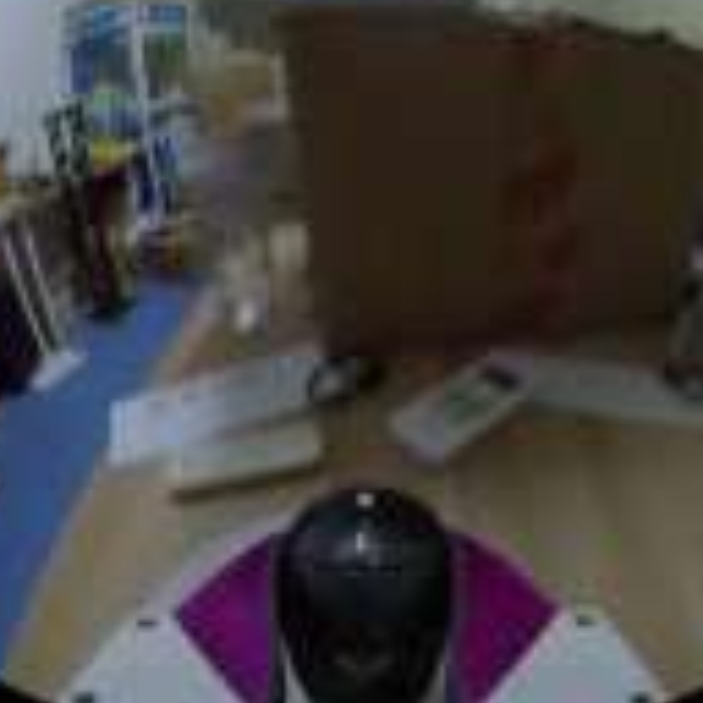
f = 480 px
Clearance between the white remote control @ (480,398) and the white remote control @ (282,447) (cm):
5.4
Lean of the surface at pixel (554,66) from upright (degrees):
2
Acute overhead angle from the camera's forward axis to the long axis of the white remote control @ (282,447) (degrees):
79
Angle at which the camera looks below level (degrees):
33
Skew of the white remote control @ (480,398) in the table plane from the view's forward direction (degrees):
53
